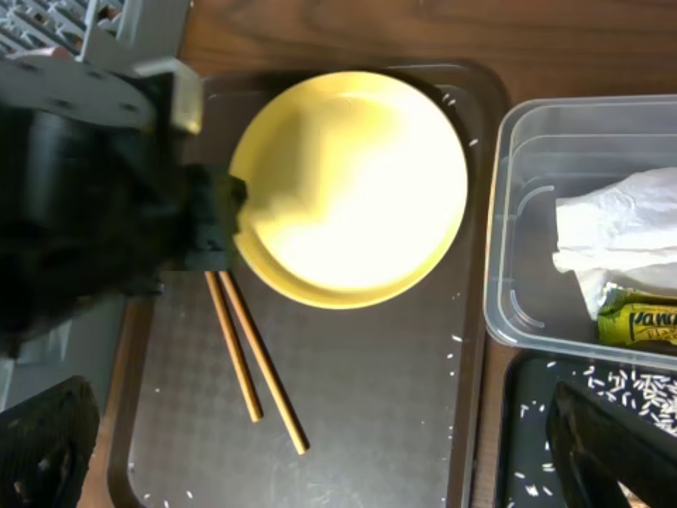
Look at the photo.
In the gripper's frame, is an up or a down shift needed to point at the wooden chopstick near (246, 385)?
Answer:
down
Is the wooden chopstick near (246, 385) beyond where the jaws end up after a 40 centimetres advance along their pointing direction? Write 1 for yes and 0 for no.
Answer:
0
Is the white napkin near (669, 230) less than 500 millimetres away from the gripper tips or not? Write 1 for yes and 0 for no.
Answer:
1
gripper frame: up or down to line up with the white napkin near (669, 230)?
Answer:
down
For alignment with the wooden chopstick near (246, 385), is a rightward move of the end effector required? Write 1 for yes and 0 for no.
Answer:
0
